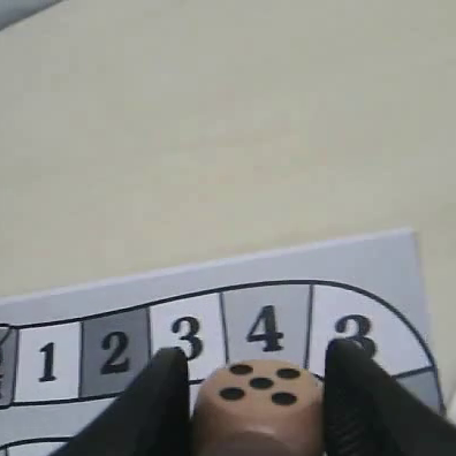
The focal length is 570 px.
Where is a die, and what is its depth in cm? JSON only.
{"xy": [230, 451], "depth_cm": 7.5}
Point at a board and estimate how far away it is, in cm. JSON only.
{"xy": [67, 348], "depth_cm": 33.3}
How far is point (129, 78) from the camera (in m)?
0.38
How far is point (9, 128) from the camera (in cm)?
41.1
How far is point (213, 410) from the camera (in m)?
0.09
